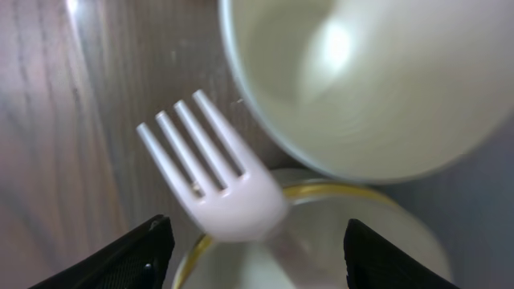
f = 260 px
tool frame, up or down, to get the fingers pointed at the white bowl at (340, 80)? up
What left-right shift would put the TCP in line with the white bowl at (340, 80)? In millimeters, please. right by 46 mm
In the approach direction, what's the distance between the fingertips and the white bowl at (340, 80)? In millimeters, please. 72 mm
